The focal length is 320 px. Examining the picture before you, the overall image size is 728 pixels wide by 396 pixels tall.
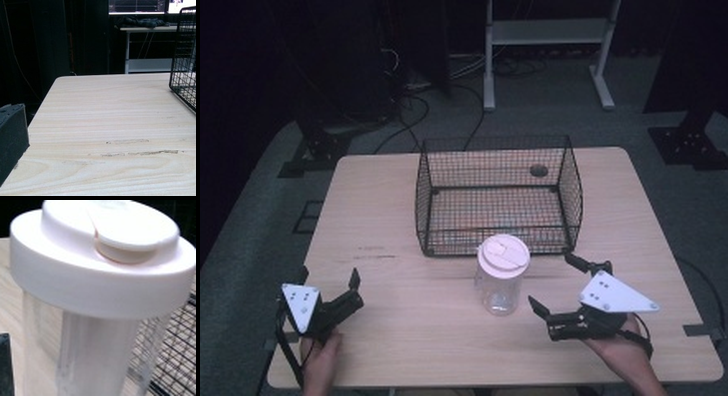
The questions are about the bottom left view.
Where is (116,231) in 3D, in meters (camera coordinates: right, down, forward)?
(0.007, -0.025, 0.120)

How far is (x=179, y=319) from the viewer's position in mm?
423

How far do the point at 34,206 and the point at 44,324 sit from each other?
1.231 m

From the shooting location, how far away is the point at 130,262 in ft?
0.383

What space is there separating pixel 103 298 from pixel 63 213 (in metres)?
0.039

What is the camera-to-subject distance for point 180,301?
0.136 metres

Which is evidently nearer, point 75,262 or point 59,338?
point 75,262

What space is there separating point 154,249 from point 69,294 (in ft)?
0.116

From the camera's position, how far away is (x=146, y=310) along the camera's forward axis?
0.404 ft

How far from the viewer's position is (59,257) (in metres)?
0.116

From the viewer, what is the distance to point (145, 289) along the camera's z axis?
0.118 m

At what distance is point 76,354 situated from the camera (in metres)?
0.139

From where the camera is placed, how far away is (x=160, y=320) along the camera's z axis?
5.59 inches

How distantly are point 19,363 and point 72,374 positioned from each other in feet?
0.592

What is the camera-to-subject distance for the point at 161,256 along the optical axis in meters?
0.123

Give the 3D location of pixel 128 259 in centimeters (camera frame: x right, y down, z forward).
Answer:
(1.1, -1.4, 11.6)

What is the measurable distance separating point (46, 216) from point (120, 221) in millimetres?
30

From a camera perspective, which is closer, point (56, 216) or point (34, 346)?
point (56, 216)

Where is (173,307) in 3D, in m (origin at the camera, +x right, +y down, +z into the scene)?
(0.032, 0.004, 0.132)

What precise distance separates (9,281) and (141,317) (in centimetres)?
35.8

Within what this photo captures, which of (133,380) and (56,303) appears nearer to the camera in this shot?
(56,303)
